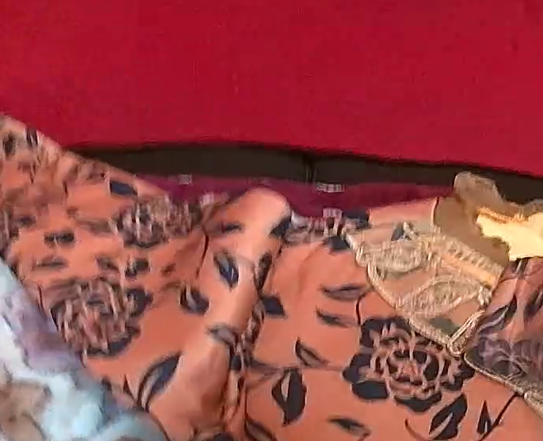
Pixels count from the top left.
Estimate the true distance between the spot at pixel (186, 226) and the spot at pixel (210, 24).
Approximately 27.2 cm.
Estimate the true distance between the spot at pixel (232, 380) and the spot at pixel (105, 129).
Approximately 36.6 cm.
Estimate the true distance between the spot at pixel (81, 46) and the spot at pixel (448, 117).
Approximately 42.3 cm.
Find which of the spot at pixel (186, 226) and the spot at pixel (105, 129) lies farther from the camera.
Farther: the spot at pixel (105, 129)
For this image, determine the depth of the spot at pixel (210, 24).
Close to 51.0 cm.
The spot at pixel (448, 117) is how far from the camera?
50.5 cm from the camera.
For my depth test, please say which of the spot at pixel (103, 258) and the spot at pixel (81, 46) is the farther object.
Farther: the spot at pixel (81, 46)
